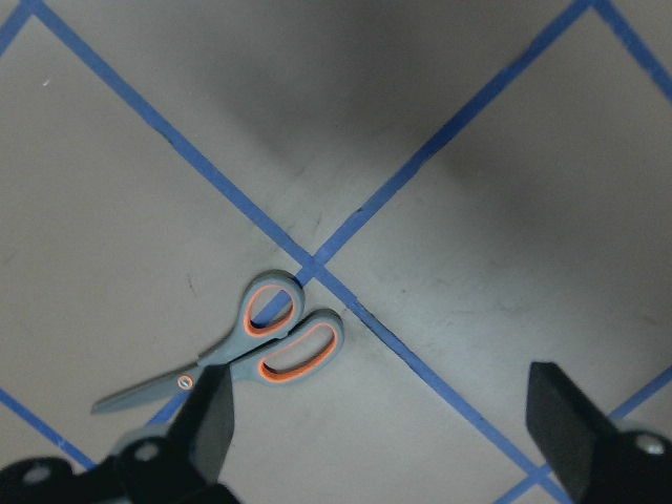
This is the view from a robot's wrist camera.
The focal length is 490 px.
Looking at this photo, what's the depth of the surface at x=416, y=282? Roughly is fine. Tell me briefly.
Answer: I'd estimate 34cm.
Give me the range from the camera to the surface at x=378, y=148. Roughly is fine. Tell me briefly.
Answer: The depth is 32cm.
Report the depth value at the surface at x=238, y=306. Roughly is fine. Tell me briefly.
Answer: 35cm.
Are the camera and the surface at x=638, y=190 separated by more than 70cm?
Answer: no
